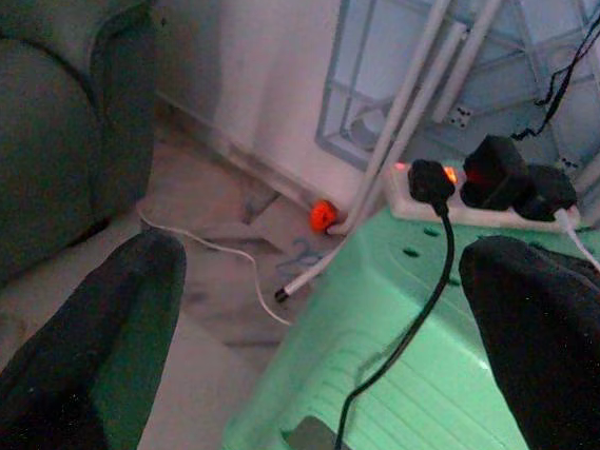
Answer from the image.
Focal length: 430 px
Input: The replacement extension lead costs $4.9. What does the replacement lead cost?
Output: $4.9
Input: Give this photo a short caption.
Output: Power strip on a green plastic stool
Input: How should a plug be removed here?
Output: Grip the plug, not the cable
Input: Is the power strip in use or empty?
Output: In use, with plugs in it
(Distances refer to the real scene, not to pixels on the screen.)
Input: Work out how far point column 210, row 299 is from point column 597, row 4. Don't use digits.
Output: Eighty-seven centimetres.
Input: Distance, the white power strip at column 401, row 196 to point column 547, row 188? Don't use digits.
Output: Fourteen centimetres.
